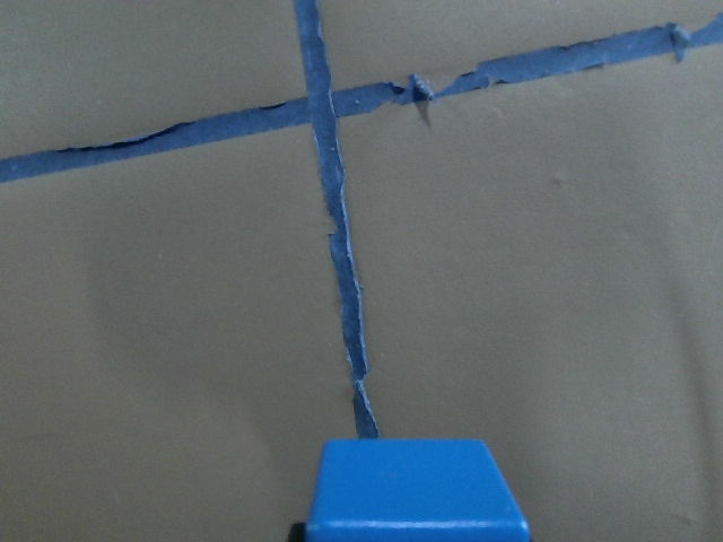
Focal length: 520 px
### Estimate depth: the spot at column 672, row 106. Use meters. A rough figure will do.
Measured from the camera, the spot at column 672, row 106 is 0.18 meters away.

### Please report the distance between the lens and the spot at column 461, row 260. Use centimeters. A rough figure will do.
The spot at column 461, row 260 has a depth from the camera of 19 centimeters.

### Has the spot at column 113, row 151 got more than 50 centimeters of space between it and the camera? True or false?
False.

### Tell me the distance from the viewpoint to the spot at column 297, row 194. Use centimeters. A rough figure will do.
The range from the camera to the spot at column 297, row 194 is 20 centimeters.

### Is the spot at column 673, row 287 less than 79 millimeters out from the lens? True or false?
False.

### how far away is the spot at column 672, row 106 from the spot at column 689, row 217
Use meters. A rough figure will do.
A straight line from the spot at column 689, row 217 to the spot at column 672, row 106 would be 0.04 meters long.

